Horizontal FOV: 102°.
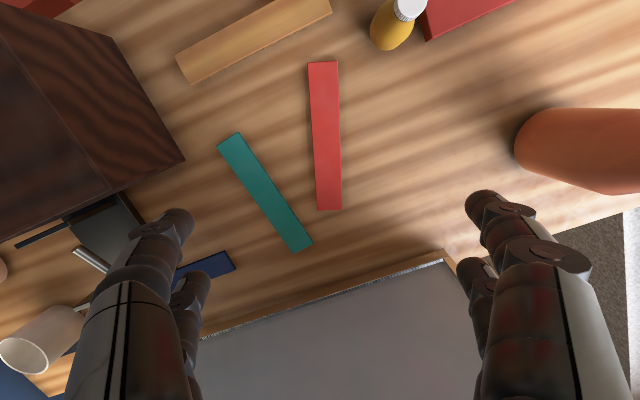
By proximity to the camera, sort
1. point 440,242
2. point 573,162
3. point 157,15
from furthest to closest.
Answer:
point 440,242, point 157,15, point 573,162

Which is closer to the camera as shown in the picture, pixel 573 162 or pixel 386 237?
pixel 573 162

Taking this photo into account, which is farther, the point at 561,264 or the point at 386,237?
the point at 386,237

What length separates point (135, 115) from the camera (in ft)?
1.33

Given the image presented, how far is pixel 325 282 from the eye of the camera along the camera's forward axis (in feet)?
1.89

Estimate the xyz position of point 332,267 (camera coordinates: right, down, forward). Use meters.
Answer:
(0.027, 0.146, 0.562)

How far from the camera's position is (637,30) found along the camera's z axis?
1.316 ft

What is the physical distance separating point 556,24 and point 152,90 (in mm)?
662

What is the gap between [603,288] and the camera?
885 millimetres

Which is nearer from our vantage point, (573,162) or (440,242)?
(573,162)

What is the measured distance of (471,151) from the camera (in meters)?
0.47

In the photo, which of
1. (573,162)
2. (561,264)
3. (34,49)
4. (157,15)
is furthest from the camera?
(157,15)

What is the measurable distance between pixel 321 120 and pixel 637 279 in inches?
42.61

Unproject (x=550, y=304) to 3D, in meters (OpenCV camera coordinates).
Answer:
(0.046, 0.021, 0.052)

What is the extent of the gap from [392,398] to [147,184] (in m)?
0.54

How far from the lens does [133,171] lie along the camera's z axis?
361 millimetres

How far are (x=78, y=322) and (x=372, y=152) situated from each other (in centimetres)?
77.3

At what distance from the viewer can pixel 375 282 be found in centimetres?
53.6

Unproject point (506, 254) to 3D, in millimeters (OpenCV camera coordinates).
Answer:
(52, 15, 73)

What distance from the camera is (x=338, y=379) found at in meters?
0.38

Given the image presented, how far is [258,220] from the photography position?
52.8 cm

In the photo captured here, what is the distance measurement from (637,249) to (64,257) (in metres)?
1.49

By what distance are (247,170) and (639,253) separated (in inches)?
44.00
